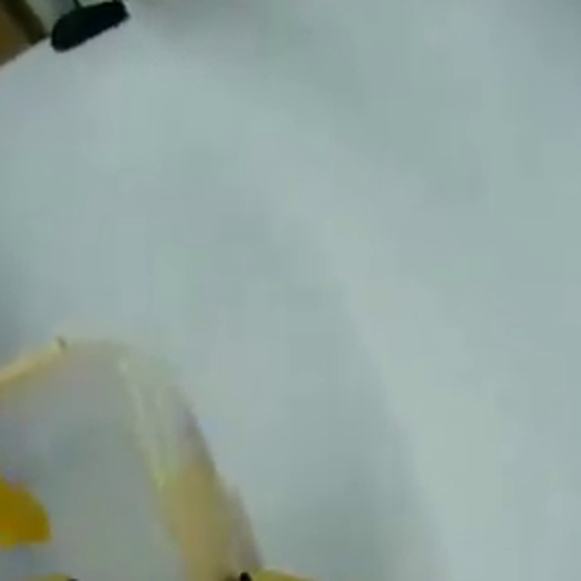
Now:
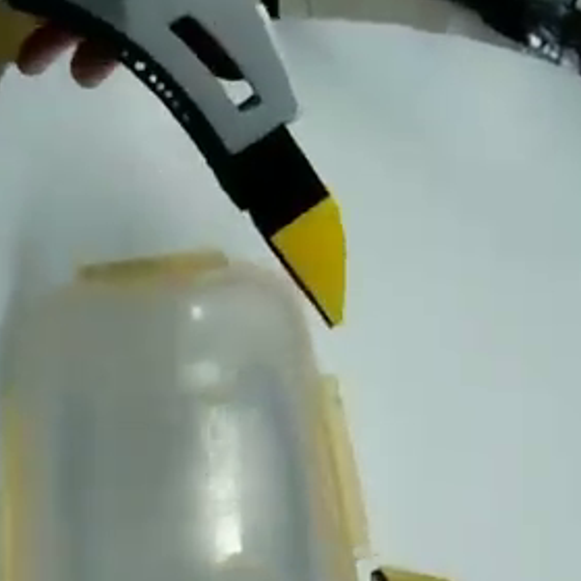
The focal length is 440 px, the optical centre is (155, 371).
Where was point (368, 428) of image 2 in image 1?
[301, 470]
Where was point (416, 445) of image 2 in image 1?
[363, 481]
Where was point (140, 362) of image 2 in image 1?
[63, 430]
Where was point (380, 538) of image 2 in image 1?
out of view
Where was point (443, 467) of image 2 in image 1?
[400, 503]
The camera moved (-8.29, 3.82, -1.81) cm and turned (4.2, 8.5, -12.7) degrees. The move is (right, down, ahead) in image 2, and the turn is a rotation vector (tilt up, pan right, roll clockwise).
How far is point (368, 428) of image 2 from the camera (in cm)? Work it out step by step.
In image 1: (301, 470)
Lens distortion: too large to triangulate
Estimated depth ≈ 20.3 cm
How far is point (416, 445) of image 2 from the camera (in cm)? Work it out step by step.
In image 1: (363, 481)
Lens distortion: too large to triangulate
Estimated depth ≈ 19.4 cm
